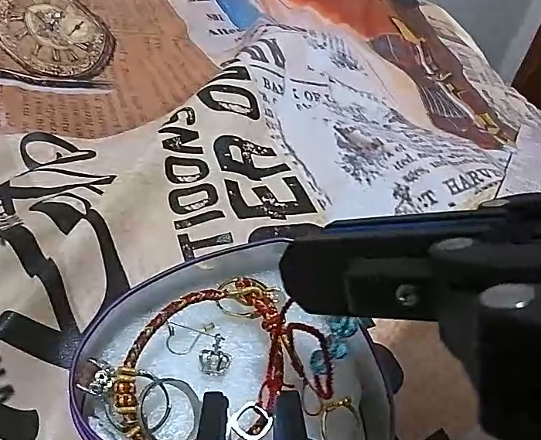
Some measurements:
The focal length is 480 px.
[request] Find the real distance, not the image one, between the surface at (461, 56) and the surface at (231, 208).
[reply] 441 millimetres
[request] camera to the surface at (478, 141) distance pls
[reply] 343 millimetres
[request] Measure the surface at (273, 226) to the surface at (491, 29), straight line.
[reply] 2071 millimetres
